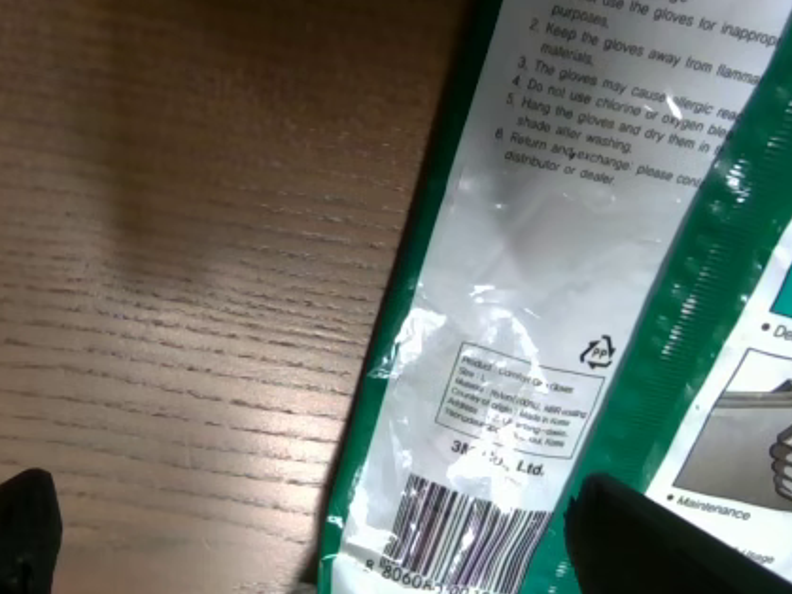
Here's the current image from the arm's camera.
Could you tell me the width of the barcode? The estimated width of the barcode is 36 millimeters.
Give me the range from the camera to the barcode. In this image, the depth of the barcode is roughly 158 millimeters.
